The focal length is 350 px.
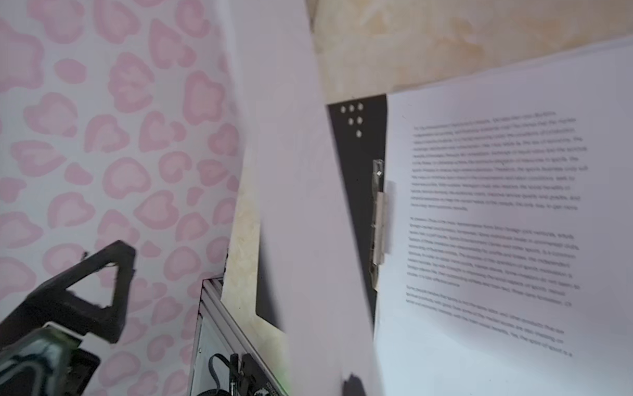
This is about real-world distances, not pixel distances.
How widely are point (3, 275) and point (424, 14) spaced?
2.257 feet

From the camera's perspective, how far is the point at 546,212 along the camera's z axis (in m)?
0.25

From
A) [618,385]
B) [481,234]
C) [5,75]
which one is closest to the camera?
[618,385]

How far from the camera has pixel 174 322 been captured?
761 millimetres

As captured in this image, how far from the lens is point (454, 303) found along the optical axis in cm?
30.4

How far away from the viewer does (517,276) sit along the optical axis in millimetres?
262

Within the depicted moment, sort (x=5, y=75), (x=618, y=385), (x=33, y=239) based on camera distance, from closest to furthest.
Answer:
(x=618, y=385) < (x=5, y=75) < (x=33, y=239)

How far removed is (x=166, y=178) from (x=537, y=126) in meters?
0.60

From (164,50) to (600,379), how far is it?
67.5 centimetres

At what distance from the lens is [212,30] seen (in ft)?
2.08

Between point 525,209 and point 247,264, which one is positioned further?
point 247,264

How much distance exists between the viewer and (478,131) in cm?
29.0

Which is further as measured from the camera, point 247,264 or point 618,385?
point 247,264

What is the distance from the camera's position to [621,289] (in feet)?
0.69

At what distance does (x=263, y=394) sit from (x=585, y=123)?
51.7 cm

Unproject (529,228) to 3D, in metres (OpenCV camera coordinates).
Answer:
(0.162, 0.021, 0.255)

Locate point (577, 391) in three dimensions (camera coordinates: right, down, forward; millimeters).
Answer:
(180, 124, 228)

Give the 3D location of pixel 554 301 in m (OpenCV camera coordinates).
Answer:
(0.172, 0.070, 0.241)

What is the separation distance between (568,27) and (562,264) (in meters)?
0.16

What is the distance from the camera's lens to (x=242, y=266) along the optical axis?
630 mm

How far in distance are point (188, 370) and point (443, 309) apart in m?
0.70

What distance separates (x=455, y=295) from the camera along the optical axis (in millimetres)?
303

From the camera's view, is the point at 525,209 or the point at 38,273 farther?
the point at 38,273
